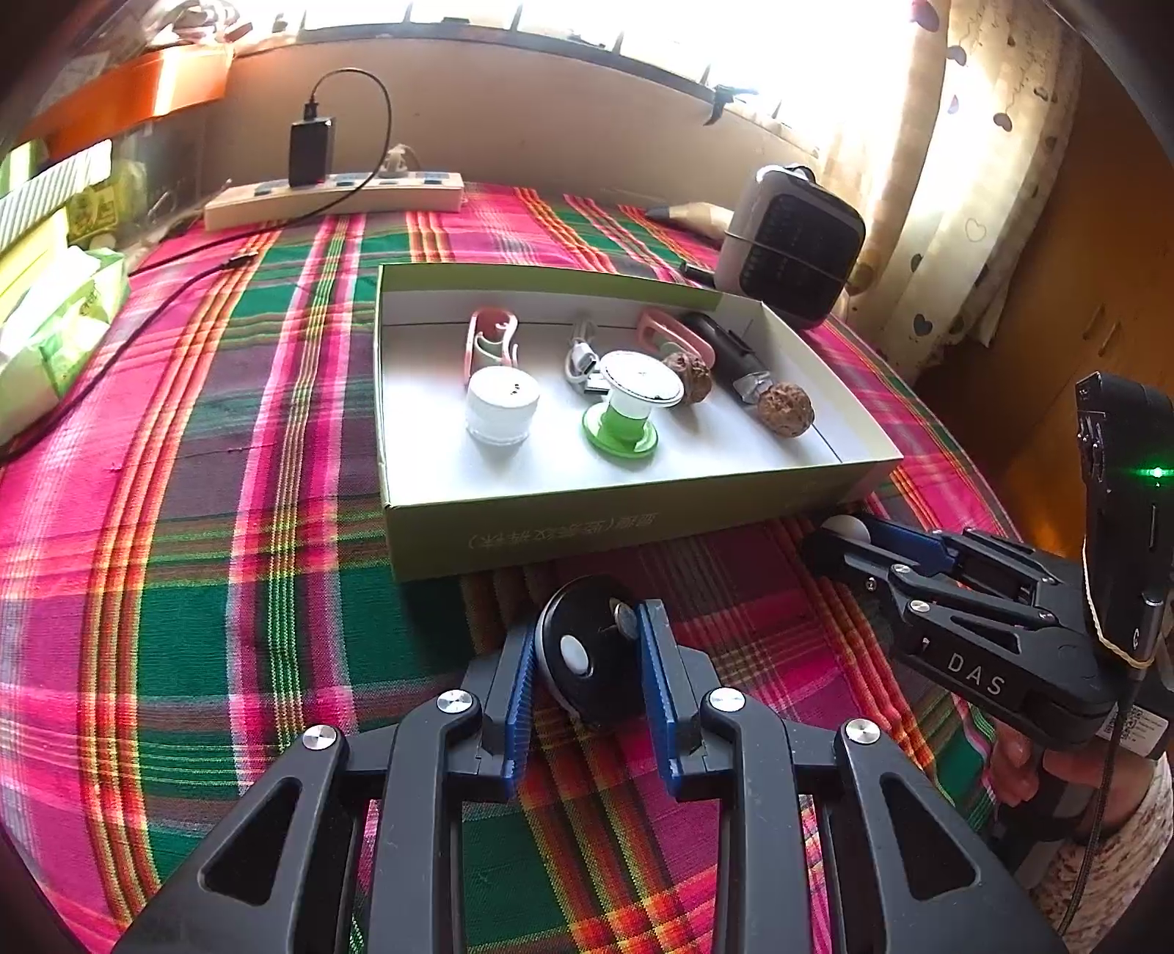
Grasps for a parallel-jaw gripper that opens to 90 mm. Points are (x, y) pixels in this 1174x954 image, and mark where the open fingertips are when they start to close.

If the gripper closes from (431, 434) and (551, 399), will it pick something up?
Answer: Yes

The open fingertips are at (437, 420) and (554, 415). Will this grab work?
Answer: Yes

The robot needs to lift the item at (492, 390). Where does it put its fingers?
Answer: [[438, 409], [559, 429]]

